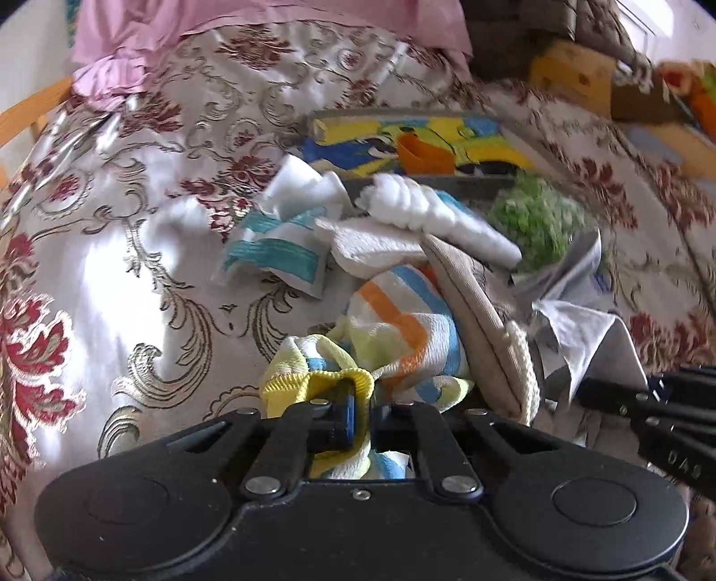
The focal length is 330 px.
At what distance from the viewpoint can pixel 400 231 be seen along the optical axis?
0.745 feet

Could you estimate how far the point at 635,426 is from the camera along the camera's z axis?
11.7cm

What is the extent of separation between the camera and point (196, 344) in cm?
20.7

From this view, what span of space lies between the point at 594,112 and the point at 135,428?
2.861 feet

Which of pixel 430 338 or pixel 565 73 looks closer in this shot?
pixel 430 338

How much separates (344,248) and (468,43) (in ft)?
2.637

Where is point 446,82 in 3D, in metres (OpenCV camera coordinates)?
(0.184, -0.494, 0.591)

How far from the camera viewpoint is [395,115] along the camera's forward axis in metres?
0.509

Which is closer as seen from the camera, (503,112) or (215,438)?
(215,438)

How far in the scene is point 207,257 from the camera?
0.869 ft

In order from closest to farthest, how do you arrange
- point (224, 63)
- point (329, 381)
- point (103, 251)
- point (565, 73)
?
point (329, 381) → point (103, 251) → point (224, 63) → point (565, 73)

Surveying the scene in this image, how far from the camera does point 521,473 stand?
0.060 m

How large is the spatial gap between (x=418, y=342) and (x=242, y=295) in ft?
0.479

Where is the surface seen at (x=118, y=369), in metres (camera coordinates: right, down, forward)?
(-0.154, 0.039, 0.169)

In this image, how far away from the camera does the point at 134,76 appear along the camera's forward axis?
0.471m

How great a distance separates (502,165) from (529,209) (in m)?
0.131

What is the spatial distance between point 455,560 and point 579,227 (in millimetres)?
355

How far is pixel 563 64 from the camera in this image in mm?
526

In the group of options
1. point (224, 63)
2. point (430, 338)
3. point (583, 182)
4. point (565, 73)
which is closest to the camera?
point (430, 338)

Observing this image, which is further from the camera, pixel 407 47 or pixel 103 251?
pixel 407 47

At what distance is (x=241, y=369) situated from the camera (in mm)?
196

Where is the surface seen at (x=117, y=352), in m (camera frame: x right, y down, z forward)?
(-0.158, 0.028, 0.173)

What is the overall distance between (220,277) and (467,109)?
0.638 meters
